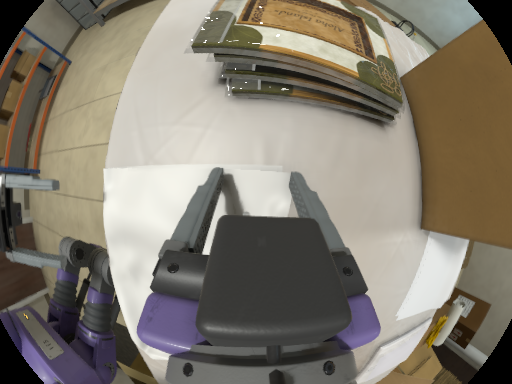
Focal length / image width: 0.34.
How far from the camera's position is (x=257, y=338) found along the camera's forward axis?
23mm

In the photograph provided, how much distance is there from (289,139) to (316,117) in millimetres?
49

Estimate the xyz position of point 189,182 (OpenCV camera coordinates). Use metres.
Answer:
(-0.075, -0.011, 0.183)

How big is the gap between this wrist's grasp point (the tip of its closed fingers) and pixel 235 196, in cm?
3.5

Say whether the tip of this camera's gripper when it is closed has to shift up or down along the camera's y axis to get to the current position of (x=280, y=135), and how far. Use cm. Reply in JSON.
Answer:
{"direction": "up", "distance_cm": 5.0}

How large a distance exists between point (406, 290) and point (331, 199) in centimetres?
27.5

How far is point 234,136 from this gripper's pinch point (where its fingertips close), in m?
0.058

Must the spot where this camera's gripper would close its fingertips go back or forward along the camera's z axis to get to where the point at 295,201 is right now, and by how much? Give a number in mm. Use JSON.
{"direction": "back", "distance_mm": 27}

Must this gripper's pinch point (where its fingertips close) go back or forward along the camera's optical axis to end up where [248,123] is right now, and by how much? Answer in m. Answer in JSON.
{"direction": "forward", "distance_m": 0.019}

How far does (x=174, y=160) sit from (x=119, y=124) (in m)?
0.117

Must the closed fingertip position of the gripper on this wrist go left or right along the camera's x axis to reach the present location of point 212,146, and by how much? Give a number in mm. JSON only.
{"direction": "left", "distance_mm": 50}

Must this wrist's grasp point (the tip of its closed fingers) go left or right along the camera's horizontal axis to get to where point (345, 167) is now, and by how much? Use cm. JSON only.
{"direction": "right", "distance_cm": 11.0}

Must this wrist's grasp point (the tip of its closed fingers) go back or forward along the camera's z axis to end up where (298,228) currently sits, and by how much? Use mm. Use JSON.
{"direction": "back", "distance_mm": 121}

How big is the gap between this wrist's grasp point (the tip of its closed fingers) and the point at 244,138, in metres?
0.052

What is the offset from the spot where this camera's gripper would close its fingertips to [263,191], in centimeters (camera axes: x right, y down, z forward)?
(0.7, 1.4, 1.7)

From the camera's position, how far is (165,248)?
7.0 cm

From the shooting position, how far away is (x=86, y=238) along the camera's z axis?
69.6 cm

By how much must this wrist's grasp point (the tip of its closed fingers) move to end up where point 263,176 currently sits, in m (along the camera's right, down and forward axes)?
(0.007, -0.002, 0.014)

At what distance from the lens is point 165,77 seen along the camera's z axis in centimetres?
18.1

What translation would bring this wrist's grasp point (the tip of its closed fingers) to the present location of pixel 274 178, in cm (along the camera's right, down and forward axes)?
(1.8, 0.0, 1.2)
